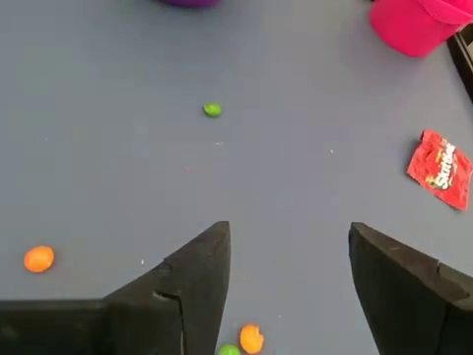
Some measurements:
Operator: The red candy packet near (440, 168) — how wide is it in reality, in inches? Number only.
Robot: 2.8
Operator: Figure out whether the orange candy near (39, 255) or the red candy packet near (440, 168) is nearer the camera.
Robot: orange candy
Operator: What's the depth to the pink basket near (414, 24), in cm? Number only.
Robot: 41.7
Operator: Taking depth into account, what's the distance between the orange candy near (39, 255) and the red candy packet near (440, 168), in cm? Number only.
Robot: 36.2
